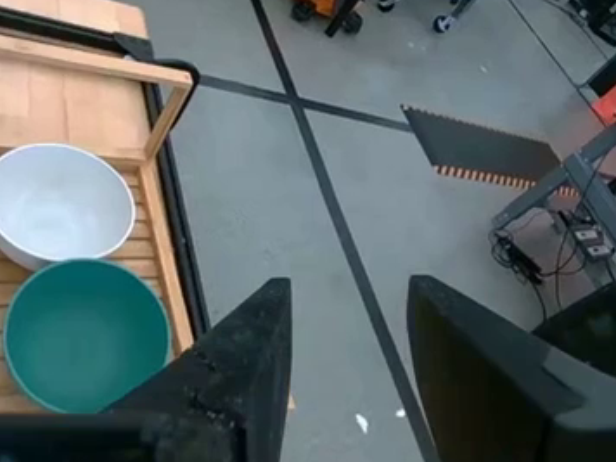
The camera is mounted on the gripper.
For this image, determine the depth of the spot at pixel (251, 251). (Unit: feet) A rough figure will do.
Approx. 6 feet

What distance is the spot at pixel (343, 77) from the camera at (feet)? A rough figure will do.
Approx. 10 feet

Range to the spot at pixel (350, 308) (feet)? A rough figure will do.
Approx. 7 feet

